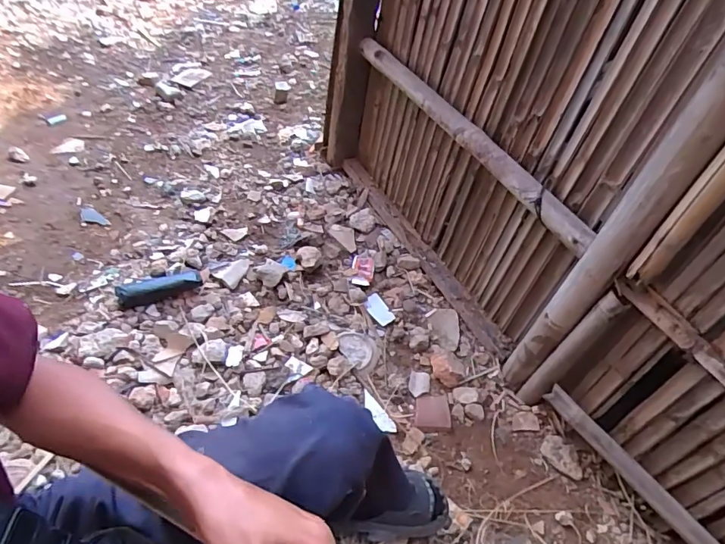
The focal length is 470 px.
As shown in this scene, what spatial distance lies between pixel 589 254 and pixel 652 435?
417 millimetres

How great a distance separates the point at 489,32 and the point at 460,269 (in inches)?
25.61

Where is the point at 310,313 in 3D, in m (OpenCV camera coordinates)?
(-0.143, 0.115, 1.302)

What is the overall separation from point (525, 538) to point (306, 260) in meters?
0.894

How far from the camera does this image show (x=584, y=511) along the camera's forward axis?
1059 mm

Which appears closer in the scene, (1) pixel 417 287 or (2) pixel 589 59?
(2) pixel 589 59

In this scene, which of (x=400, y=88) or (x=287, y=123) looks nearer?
(x=400, y=88)

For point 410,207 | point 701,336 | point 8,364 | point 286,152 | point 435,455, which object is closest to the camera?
point 8,364

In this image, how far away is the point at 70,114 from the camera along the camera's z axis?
1.912 meters

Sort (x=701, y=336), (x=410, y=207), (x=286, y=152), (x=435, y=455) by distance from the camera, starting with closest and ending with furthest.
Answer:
1. (x=701, y=336)
2. (x=435, y=455)
3. (x=410, y=207)
4. (x=286, y=152)

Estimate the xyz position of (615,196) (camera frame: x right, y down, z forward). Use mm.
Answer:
(506, -151, 935)

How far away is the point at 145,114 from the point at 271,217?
884 mm

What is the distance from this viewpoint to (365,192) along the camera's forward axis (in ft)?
5.548

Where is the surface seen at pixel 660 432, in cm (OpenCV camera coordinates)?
(62.7, 33.7, 98.5)

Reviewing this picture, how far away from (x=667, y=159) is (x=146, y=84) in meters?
2.115

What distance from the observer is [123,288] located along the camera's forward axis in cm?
124.3

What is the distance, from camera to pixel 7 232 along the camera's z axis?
140.0cm

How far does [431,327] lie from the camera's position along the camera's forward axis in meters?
1.346

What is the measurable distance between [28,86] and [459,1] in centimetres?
191.2

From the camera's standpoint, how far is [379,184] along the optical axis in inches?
66.57

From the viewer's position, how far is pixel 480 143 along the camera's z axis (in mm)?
1147

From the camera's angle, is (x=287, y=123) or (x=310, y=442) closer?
(x=310, y=442)

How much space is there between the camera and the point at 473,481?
1.058 metres
